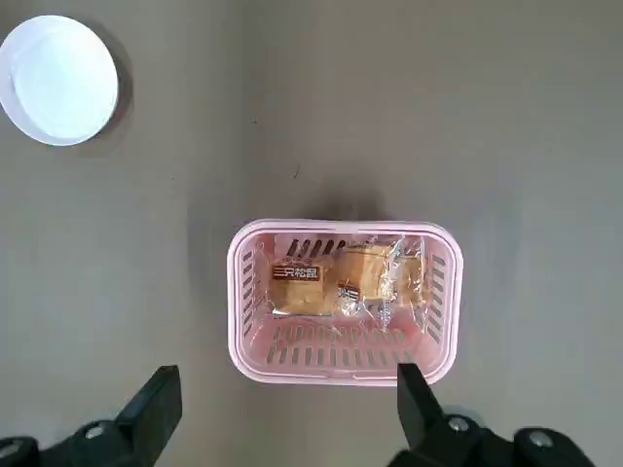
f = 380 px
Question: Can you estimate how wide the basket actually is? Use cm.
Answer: Probably around 27.7 cm.

